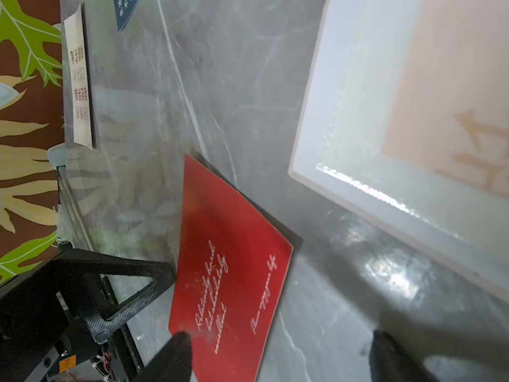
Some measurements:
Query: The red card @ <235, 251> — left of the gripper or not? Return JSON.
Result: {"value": true}
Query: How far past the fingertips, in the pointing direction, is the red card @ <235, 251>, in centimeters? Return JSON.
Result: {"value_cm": 5.7}
